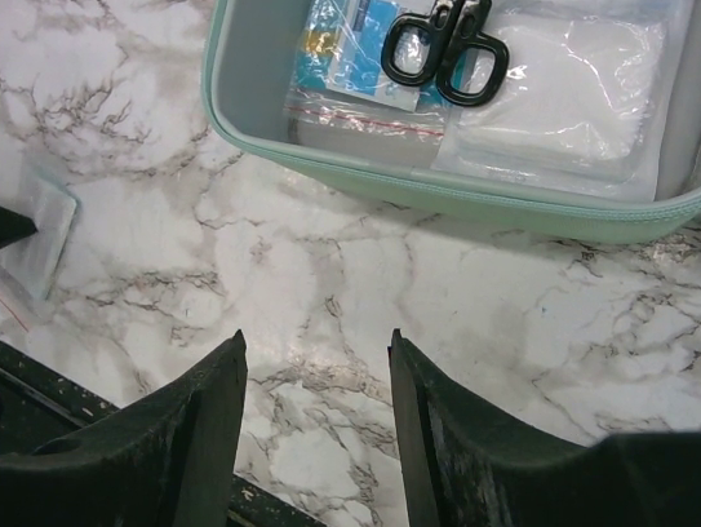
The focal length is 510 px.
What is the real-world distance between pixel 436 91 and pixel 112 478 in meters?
0.24

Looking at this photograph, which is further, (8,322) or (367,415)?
(8,322)

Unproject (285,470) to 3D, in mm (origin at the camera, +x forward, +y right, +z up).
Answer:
(303, -39, -126)

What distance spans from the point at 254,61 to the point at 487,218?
141 mm

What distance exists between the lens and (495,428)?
0.266ft

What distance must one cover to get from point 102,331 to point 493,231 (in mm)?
290

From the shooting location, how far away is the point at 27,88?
425 millimetres

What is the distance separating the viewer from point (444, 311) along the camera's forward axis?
27.1 cm

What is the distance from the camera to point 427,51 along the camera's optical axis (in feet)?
0.84

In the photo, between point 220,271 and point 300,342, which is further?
point 220,271

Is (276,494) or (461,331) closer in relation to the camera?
(461,331)

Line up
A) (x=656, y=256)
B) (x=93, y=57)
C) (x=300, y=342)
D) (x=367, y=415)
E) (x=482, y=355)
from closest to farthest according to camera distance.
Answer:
(x=656, y=256), (x=482, y=355), (x=367, y=415), (x=300, y=342), (x=93, y=57)

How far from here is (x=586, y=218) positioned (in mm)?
178

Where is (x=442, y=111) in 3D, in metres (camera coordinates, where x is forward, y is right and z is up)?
(0.262, 0.047, 0.077)

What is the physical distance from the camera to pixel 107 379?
36.7 cm

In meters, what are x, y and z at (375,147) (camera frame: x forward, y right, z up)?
(0.275, 0.013, 0.062)

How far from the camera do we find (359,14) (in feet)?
0.86

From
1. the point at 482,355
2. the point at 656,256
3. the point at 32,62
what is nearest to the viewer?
the point at 656,256

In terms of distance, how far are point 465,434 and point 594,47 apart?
0.689 feet

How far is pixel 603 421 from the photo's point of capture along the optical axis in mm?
237

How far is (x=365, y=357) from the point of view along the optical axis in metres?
0.29

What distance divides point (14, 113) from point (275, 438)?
36.2cm

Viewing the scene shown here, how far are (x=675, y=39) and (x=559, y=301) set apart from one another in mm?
123
